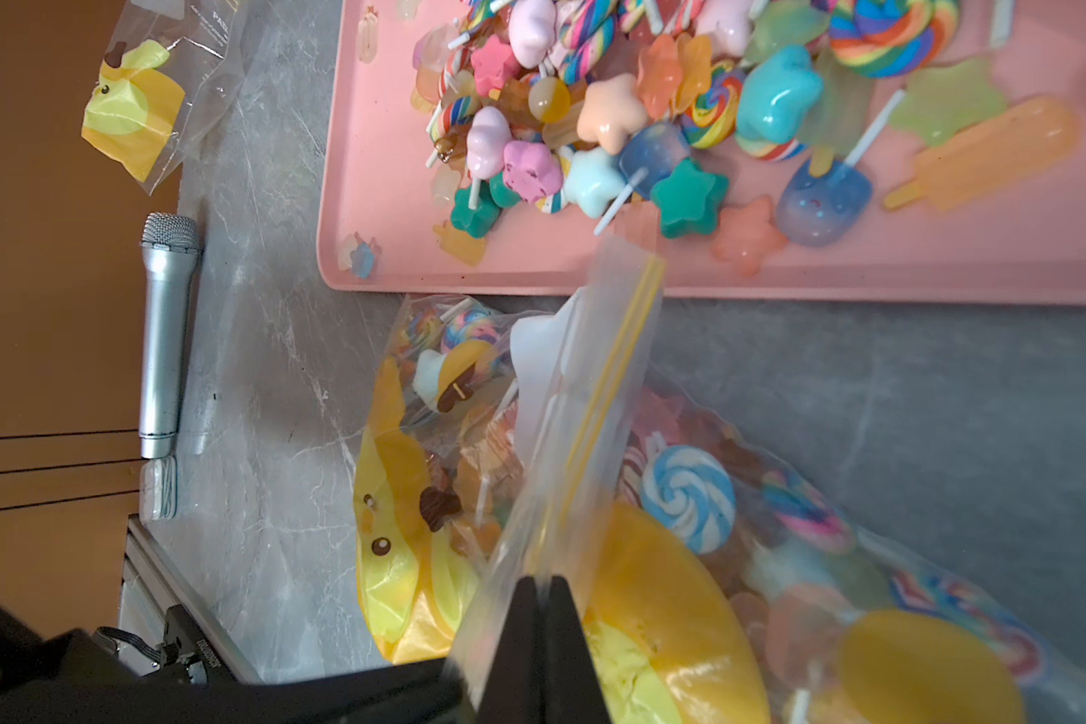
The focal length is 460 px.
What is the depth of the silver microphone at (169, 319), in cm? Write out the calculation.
Actual size ~ 23.0 cm
Opposite edges: (168, 454), (171, 215)
Size in the image = sqrt((171 - 168)**2 + (454 - 215)**2) = 239 px
Distance = focal length * actual size / size in the image = 460 * 23.0 / 239 = 44.3 cm
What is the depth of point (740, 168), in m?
0.15
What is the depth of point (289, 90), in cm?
38.3
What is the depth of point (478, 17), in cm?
21.2
